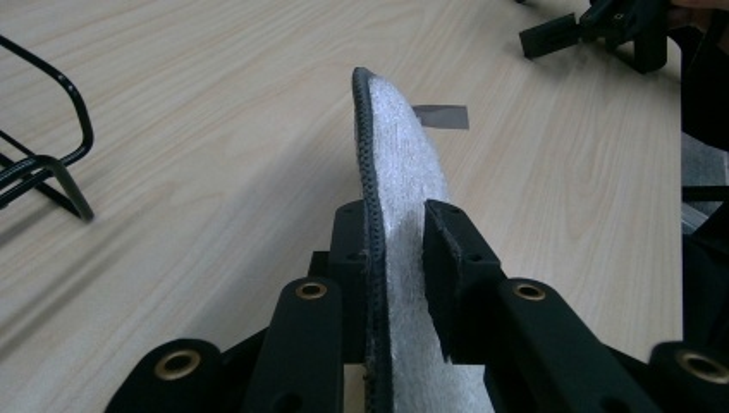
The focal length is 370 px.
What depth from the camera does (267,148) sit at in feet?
0.647

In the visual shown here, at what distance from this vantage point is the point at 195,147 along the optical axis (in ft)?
0.612

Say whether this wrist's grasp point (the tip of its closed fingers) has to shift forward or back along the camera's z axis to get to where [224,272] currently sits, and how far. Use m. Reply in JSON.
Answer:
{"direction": "forward", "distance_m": 0.044}

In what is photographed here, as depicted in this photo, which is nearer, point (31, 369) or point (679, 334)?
point (31, 369)

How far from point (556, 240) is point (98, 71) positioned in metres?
0.268

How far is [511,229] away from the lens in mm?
209

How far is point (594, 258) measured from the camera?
21.3 cm

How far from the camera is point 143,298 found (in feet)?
0.474

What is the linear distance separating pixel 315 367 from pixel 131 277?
0.127 m

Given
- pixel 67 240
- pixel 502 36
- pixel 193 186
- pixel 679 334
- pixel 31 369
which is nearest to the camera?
pixel 31 369

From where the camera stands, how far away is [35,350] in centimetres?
12.7

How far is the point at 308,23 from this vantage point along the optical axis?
0.264 metres

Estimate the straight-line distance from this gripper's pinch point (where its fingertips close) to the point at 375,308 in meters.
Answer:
0.035

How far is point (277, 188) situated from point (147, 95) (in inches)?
3.47

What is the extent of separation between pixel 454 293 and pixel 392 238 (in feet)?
0.085

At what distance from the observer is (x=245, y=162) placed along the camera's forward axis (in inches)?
7.44

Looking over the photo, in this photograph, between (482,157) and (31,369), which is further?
(482,157)

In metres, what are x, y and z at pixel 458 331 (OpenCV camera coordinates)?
(0.020, 0.026, 0.078)

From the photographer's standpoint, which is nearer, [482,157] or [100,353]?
[100,353]

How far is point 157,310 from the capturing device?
0.143 metres

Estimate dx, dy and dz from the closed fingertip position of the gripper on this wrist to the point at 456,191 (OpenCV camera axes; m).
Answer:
(0.043, -0.016, 0.101)

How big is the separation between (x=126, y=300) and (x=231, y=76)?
136mm

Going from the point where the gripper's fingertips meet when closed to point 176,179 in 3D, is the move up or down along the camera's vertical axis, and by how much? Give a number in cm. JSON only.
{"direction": "up", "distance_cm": 2.0}

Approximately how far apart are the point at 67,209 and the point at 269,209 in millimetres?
81

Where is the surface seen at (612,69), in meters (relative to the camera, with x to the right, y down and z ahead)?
(0.228, -0.126, 0.340)

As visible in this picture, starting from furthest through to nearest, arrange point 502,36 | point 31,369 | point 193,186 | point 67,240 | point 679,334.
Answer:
point 502,36, point 679,334, point 193,186, point 67,240, point 31,369

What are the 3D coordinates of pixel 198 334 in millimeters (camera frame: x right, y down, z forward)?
(-64, 49, 142)
